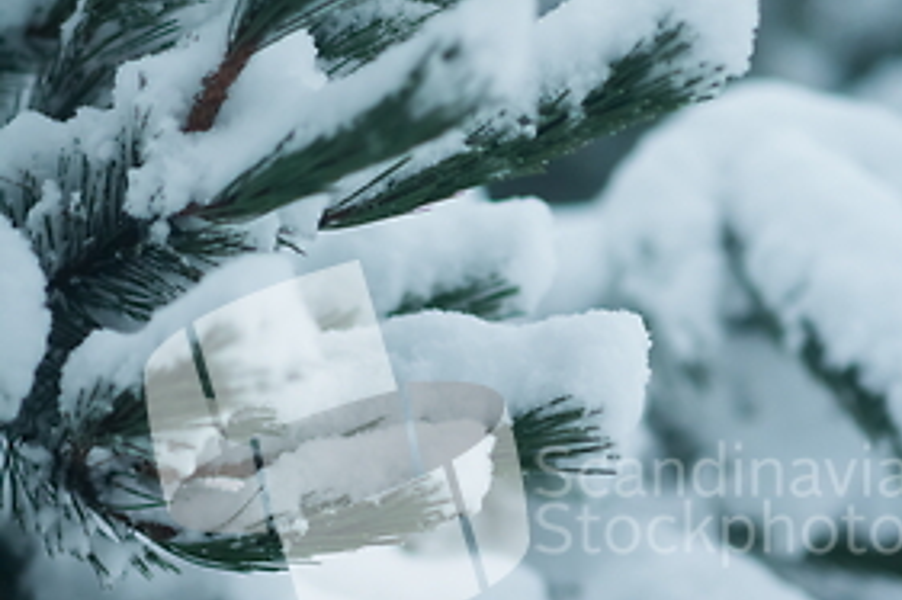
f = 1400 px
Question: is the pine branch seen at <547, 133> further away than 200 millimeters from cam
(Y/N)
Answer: Y.

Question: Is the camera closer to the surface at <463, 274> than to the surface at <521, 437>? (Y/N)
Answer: N.

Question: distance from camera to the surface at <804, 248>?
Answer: It's roughly 657 millimeters from the lens.

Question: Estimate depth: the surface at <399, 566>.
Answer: 579 millimeters from the camera.

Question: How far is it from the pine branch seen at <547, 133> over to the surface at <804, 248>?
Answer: About 246 millimeters apart.

